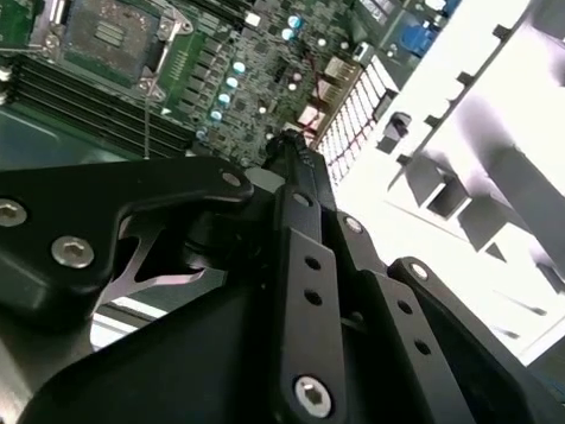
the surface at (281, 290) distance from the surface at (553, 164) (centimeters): 39.2
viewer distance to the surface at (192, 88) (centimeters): 34.2
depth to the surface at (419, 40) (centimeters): 21.2
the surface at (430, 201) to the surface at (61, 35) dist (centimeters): 31.0
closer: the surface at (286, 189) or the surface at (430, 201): surface at (286, 189)
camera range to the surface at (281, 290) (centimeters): 8.2
